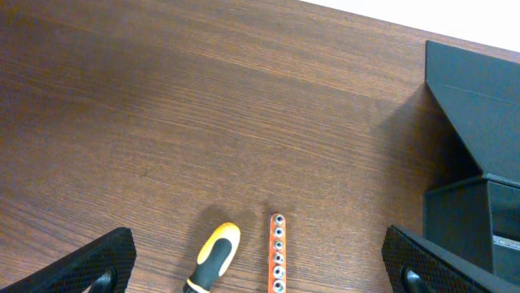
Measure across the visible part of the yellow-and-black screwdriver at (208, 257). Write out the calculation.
True size ≈ 3.0 cm
Opposite edges: (199, 253), (227, 267)
Size in the image = sqrt((227 - 199)^2 + (267 - 253)^2) = 31 px
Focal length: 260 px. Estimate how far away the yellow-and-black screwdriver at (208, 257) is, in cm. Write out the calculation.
Depth = focal length * true size / size in the image = 260 * 3.0 / 31 = 25.2 cm
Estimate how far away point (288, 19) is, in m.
0.400
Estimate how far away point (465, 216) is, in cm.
24.7
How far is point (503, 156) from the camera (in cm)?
27.1
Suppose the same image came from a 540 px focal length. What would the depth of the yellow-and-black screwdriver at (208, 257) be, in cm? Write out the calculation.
Depth = focal length * true size / size in the image = 540 * 3.0 / 31 = 52.3 cm
